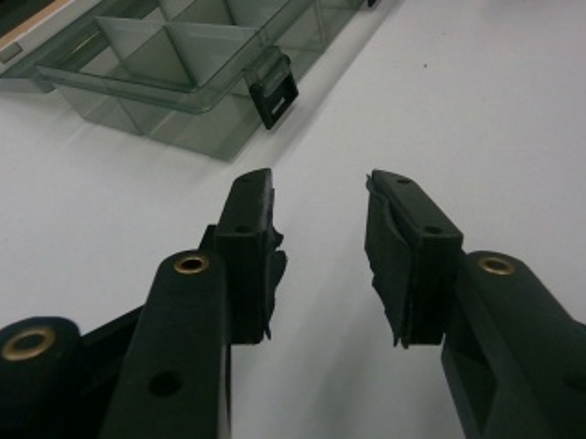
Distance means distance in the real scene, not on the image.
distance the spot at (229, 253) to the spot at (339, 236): 8.1 cm.
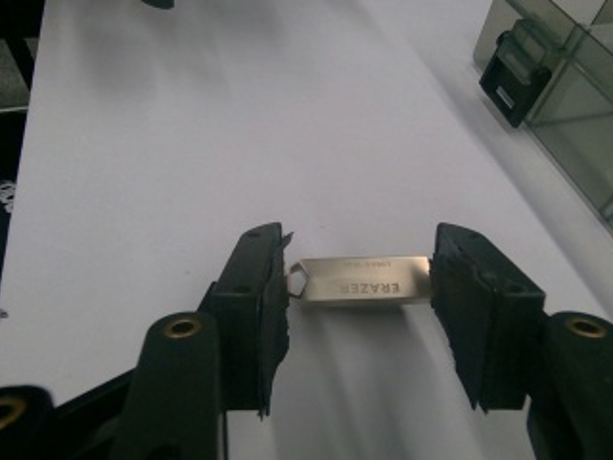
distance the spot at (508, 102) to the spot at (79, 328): 16.7 cm.
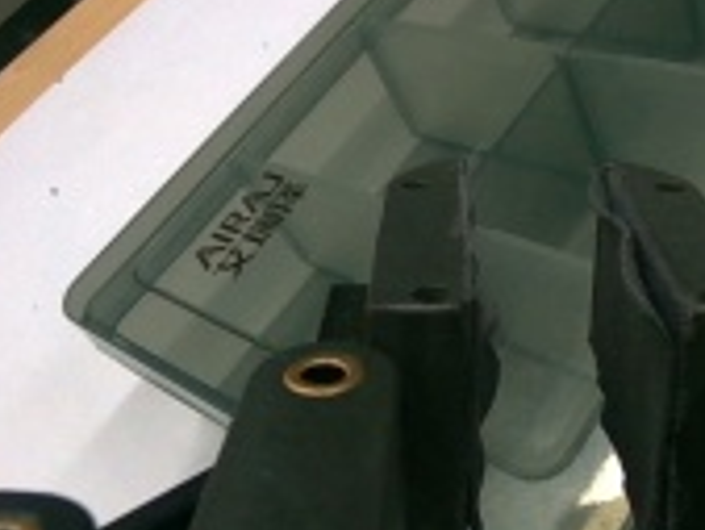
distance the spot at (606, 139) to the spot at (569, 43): 2.3 cm.
